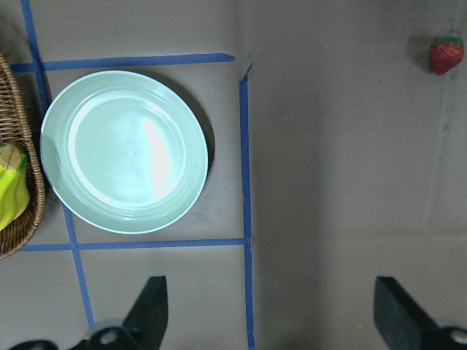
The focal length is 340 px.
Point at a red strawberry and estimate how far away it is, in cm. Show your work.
Pixel: (446, 54)
Edges: (438, 42), (454, 65)
Span in pixels = sqrt((454 - 438)^2 + (65 - 42)^2) = 28 px
True span: about 3.1 cm
Distance = focal length * true span / span in pixels = 340 * 3.1 / 28 = 37.6 cm
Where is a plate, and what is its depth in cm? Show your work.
Pixel: (124, 152)
Edges: (41, 152), (206, 152)
Span in pixels = 206 - 41 = 165 px
True span: about 19.6 cm
Distance = focal length * true span / span in pixels = 340 * 19.6 / 165 = 40.4 cm
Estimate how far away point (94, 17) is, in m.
0.37
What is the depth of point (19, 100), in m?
0.37
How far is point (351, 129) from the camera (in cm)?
41.1
